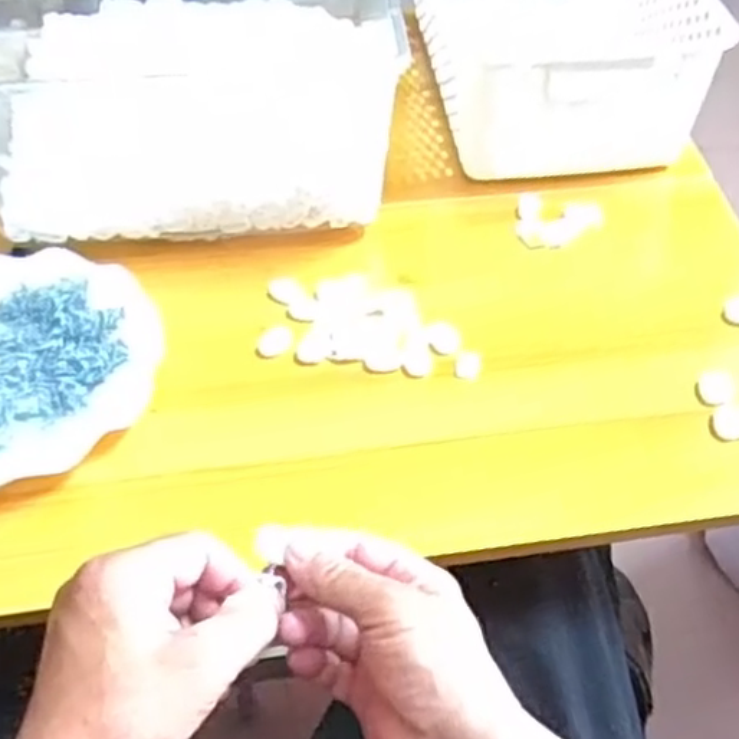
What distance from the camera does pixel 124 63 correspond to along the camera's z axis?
0.724 meters

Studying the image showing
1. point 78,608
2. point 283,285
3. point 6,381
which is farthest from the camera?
point 283,285

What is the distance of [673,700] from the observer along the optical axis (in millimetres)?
1008

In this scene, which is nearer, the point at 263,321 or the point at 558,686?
the point at 558,686

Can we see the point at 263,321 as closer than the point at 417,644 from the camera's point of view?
No

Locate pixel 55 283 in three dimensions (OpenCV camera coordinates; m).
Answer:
(-0.203, -0.055, 0.587)

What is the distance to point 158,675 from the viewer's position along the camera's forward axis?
13.06 inches

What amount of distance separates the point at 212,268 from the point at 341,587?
0.290 m

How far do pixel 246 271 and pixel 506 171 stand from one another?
211 mm

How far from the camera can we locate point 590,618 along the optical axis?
20.77 inches

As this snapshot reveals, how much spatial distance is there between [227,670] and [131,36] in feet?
1.884

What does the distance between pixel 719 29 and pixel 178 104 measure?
16.27 inches

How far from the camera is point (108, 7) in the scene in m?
0.751

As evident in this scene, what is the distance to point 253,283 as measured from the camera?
598 millimetres

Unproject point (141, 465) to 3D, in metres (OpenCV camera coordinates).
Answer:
(-0.132, 0.056, 0.517)

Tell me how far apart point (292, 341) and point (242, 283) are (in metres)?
0.062

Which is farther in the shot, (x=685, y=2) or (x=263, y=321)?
(x=685, y=2)

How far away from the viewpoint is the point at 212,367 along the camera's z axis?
548 millimetres

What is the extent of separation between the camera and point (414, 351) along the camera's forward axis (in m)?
0.557

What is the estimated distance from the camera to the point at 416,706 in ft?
1.141

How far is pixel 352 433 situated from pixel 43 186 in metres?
0.284

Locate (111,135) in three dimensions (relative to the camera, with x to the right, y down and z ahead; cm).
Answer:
(-19.3, -17.6, 67.8)

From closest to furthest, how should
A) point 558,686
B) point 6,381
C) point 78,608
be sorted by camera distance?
1. point 78,608
2. point 558,686
3. point 6,381
